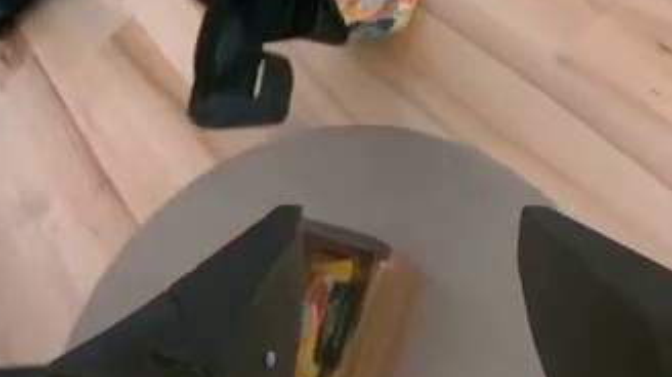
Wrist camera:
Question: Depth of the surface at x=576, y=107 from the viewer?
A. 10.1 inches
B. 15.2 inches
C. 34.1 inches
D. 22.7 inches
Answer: B.

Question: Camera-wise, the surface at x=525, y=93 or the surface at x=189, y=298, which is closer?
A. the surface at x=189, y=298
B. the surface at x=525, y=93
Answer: A.

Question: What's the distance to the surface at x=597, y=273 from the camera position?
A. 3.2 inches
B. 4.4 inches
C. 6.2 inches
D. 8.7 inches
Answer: A.

